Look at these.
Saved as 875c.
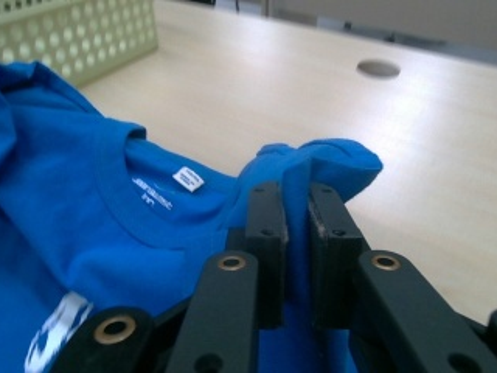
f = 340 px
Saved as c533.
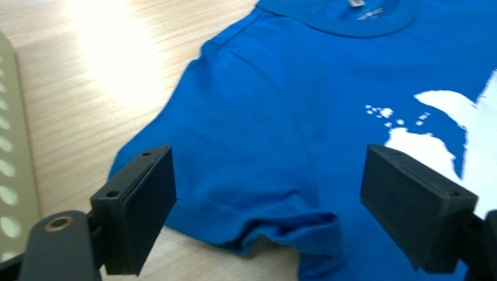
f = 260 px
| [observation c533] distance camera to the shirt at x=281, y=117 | 147mm |
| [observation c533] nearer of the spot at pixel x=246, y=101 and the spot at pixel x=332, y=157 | the spot at pixel x=332, y=157 |
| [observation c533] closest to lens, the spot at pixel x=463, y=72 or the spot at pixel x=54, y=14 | the spot at pixel x=463, y=72 |
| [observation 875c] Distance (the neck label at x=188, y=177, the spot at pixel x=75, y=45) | 246mm |
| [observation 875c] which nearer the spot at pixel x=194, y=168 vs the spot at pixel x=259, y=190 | the spot at pixel x=259, y=190 |
